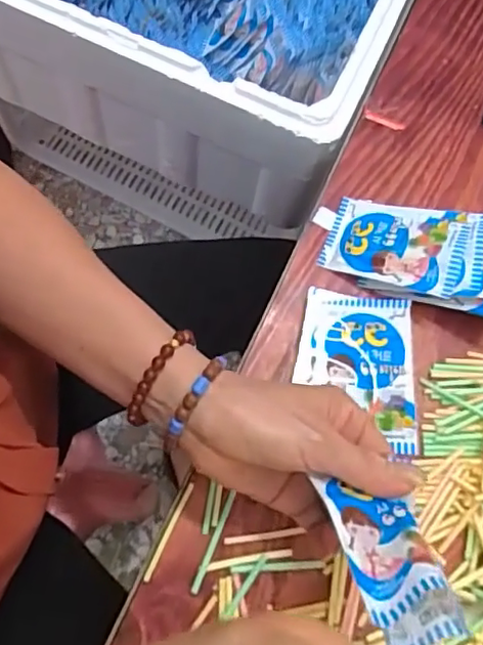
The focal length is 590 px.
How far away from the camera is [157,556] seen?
0.42 metres

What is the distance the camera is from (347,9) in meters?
0.57

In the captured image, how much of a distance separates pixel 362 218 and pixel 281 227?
0.753 feet

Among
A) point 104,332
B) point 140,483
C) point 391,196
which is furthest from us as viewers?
point 140,483

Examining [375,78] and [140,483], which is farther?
[140,483]

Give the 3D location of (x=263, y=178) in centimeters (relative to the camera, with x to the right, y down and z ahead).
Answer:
(2.4, -15.6, 61.2)

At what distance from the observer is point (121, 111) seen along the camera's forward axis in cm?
61.0

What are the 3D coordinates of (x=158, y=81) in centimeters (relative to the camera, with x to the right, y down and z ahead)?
(-7.9, -23.0, 52.2)

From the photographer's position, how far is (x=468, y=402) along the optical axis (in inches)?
18.04

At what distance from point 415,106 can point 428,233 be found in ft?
0.50

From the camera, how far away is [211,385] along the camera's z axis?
34.1cm

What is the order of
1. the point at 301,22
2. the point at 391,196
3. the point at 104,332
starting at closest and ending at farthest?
the point at 104,332 → the point at 391,196 → the point at 301,22

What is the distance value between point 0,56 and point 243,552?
1.827 feet

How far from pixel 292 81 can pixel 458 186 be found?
19.3cm

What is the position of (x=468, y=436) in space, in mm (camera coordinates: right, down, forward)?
(160, 74, 451)

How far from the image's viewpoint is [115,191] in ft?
3.77

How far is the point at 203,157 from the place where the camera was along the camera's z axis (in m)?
0.63

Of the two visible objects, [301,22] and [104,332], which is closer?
[104,332]

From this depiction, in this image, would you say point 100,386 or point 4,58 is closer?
point 100,386

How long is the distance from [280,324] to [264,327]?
13mm

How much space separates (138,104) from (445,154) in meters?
0.31

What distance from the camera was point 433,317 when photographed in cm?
47.7

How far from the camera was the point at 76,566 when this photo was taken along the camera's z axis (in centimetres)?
58.2
